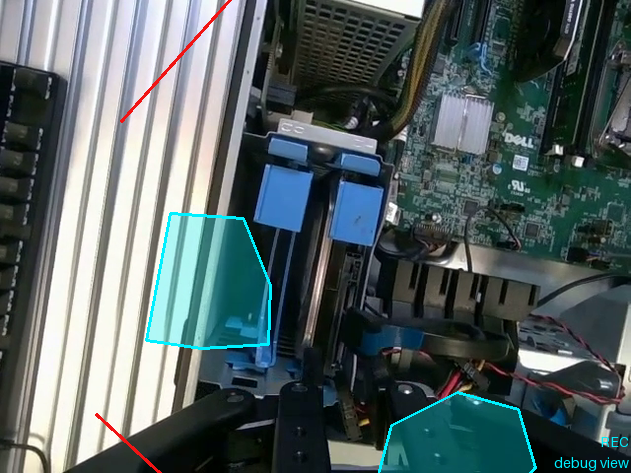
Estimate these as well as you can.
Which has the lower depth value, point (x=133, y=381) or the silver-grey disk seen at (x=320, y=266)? The silver-grey disk seen at (x=320, y=266).
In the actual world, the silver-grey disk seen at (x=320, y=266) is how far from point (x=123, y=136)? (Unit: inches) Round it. 9 inches.
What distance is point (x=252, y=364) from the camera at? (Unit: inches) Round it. 8 inches.
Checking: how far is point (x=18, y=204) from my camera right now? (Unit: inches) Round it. 11 inches.
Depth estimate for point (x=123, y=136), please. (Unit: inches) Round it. 12 inches.
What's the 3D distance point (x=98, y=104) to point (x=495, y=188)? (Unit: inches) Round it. 13 inches.
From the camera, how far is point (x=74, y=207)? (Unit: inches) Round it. 12 inches.
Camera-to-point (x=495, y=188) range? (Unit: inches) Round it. 13 inches.
